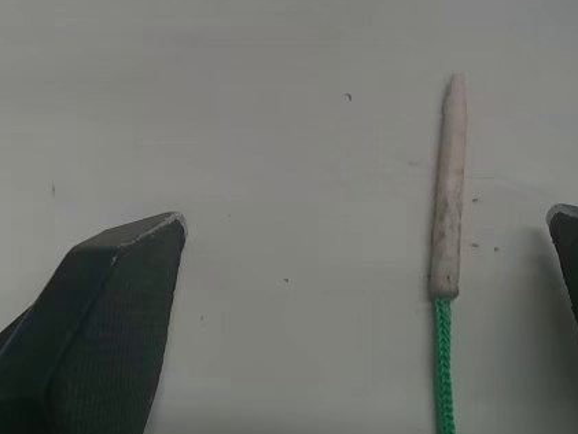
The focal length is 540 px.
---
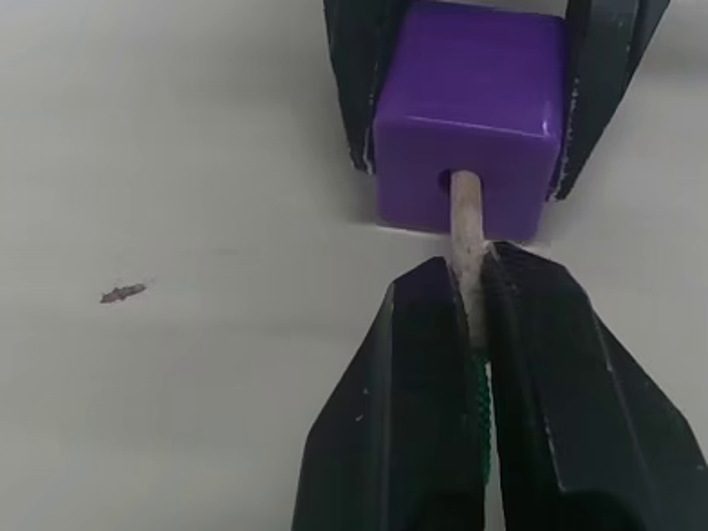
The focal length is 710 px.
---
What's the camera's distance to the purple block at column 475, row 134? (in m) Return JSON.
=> {"estimate_m": 0.107}
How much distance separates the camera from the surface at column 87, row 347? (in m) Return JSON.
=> {"estimate_m": 0.121}
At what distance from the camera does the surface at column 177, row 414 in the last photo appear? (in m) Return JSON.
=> {"estimate_m": 0.114}
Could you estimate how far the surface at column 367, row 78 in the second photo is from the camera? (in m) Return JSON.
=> {"estimate_m": 0.112}
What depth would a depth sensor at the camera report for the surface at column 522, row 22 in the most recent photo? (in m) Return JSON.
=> {"estimate_m": 0.117}
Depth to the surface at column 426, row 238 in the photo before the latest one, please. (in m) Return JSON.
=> {"estimate_m": 0.104}
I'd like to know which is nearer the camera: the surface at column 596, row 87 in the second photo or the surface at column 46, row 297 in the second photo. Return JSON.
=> {"estimate": "surface at column 596, row 87 in the second photo"}
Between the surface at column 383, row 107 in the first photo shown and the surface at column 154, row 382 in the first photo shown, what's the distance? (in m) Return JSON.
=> {"estimate_m": 0.071}
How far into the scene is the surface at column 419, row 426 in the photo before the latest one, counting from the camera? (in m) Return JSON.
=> {"estimate_m": 0.090}
